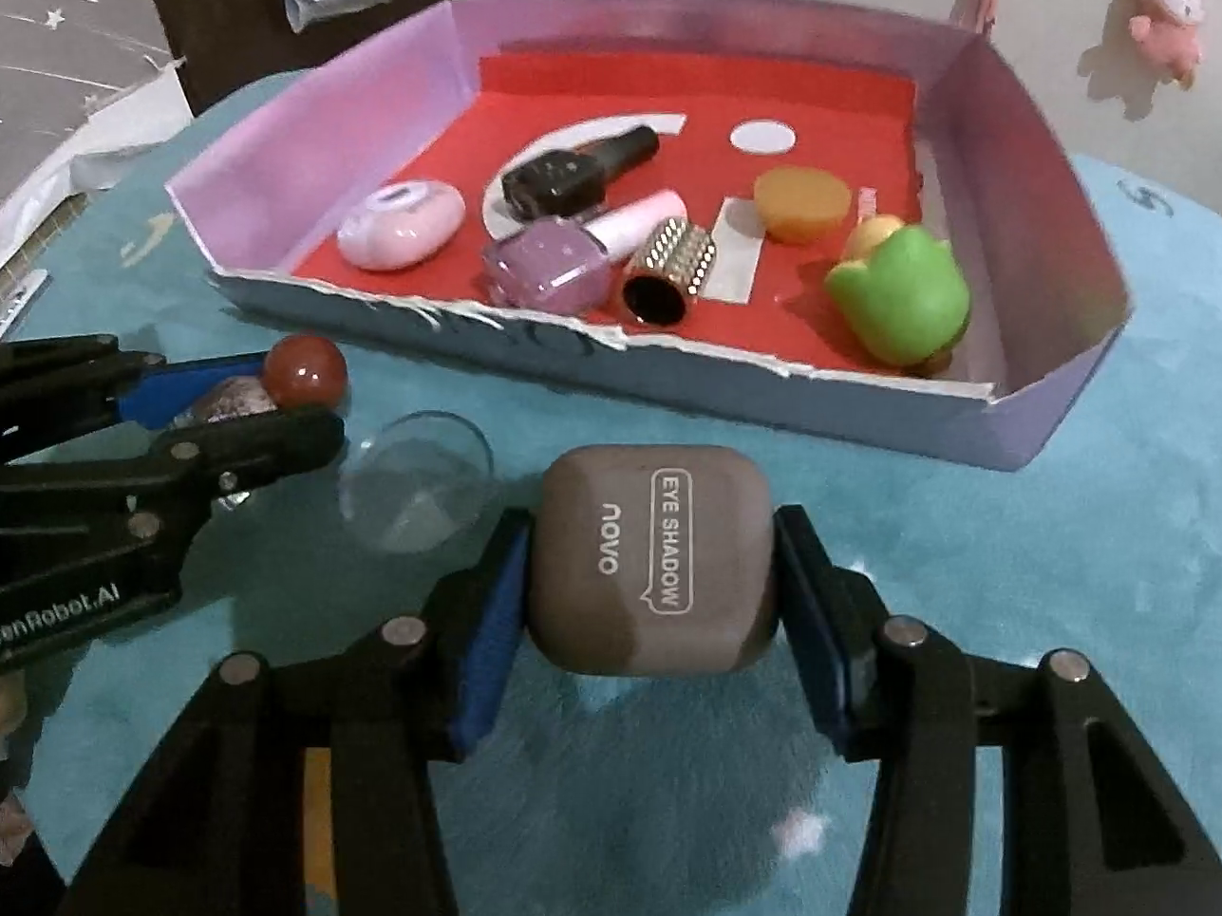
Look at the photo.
The side of the image the studded gold cap located at (x=673, y=273) must move toward to reach the green toy is the right.
With the red-floored tray located at (x=1057, y=380) as the reference, the studded gold cap located at (x=673, y=273) lies to the left in the picture.
direction to move the red-floored tray located at (x=1057, y=380) to reach the purple polish bottle, left or right: left
the on-screen vertical direction for getting the brown eye-shadow case located at (x=655, y=569) to the purple polish bottle is up
Since the green toy won't move, the brown eye-shadow case located at (x=655, y=569) must go to the right in the image to meet it.
Looking at the image, the green toy is positioned relative to the brown eye-shadow case located at (x=655, y=569) in this vertical direction: up.
The red-floored tray located at (x=1057, y=380) is the target; the vertical direction the brown eye-shadow case located at (x=655, y=569) needs to travel in the image is up.
Toward the studded gold cap located at (x=673, y=273), the brown eye-shadow case located at (x=655, y=569) must move in the image in this vertical direction: up.
